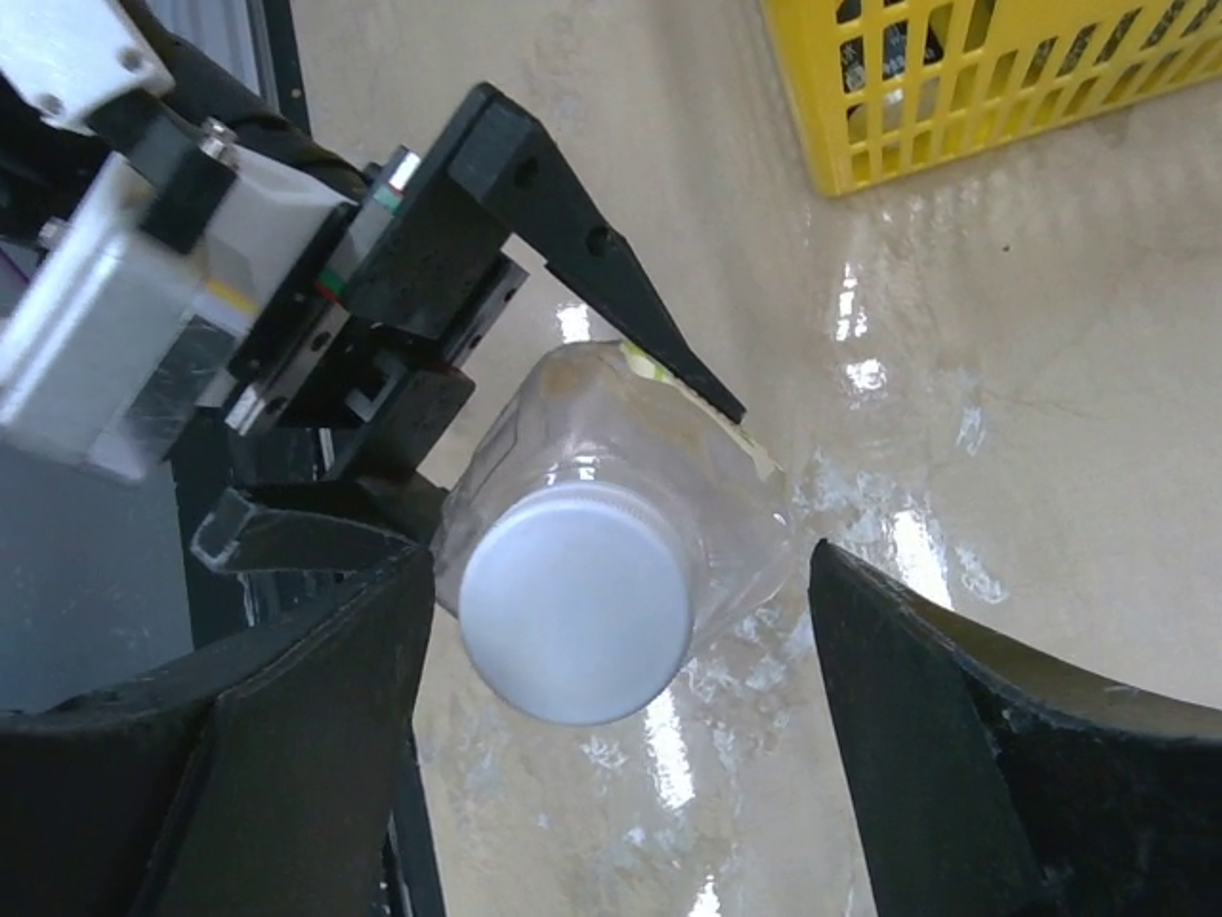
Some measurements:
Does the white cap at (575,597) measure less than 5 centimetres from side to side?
yes
